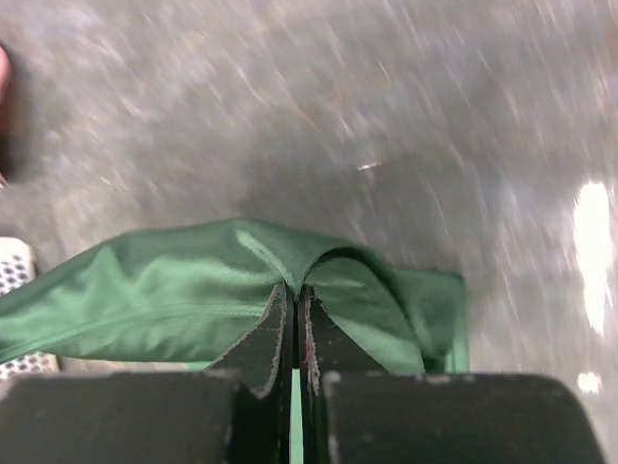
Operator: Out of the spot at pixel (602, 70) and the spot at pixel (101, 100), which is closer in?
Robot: spot at pixel (602, 70)
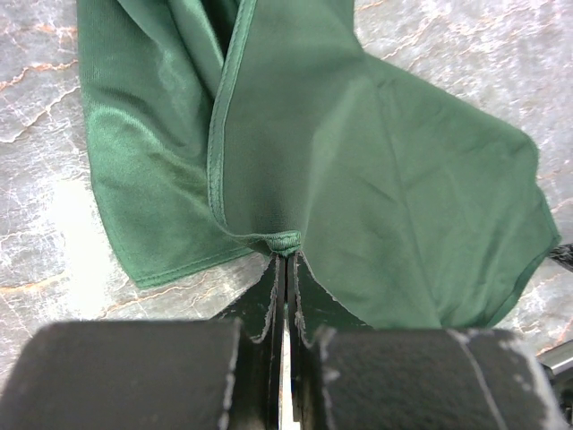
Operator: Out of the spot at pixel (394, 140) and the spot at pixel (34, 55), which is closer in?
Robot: spot at pixel (34, 55)
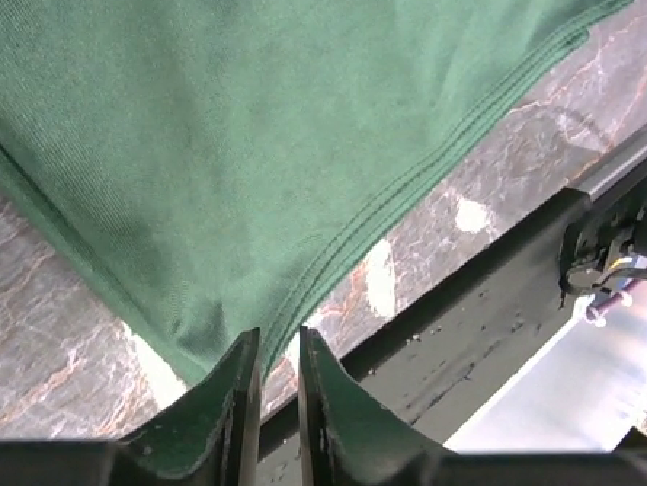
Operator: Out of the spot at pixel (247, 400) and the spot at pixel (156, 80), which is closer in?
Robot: spot at pixel (247, 400)
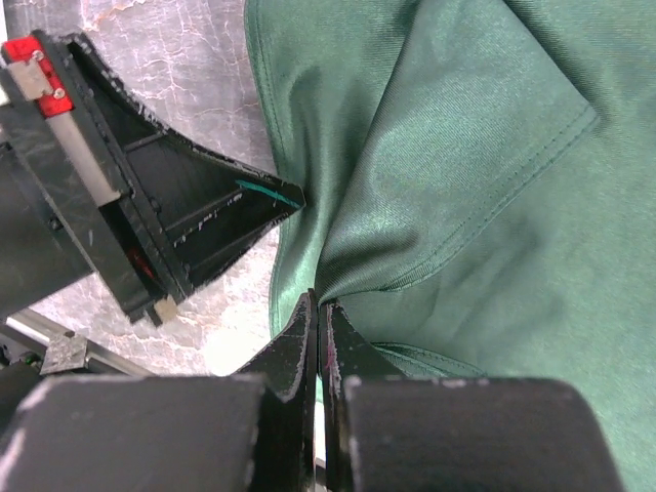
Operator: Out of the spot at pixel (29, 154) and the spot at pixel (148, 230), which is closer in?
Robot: spot at pixel (29, 154)
